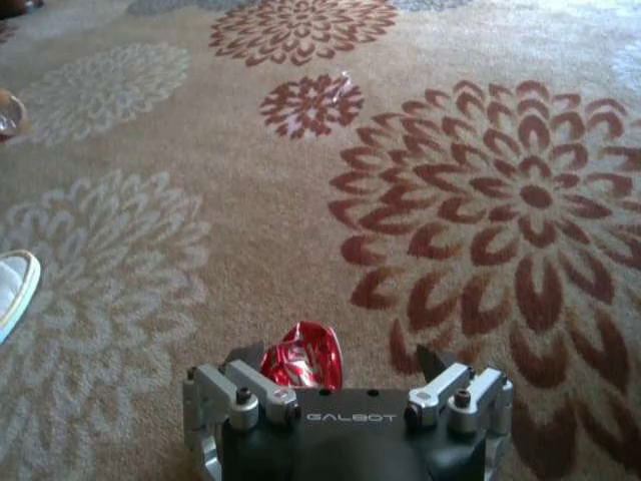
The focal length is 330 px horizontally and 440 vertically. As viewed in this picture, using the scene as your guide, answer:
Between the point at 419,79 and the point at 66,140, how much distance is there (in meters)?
0.728

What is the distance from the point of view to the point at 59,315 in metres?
0.396

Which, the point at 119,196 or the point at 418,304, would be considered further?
the point at 119,196

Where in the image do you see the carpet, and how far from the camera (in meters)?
(251, 252), 0.430 meters

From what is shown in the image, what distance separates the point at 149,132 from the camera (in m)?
0.647

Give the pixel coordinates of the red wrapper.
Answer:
[300,355]

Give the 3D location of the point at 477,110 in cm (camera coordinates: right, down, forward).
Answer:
(27.7, -18.1, 58.9)

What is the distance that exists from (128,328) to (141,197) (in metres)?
0.205

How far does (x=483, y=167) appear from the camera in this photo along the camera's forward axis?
492 millimetres

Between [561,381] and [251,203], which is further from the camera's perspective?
[251,203]

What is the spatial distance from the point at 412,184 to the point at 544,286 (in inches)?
7.73

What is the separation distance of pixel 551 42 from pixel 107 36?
1.269 metres

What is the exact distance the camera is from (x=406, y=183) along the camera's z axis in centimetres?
48.5

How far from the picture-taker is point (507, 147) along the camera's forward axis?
0.516m

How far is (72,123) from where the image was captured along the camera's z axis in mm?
701

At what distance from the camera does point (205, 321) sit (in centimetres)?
37.2

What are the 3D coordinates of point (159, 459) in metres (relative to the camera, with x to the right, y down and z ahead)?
(-0.147, 0.144, 0.289)

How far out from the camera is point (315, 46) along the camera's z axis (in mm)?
840
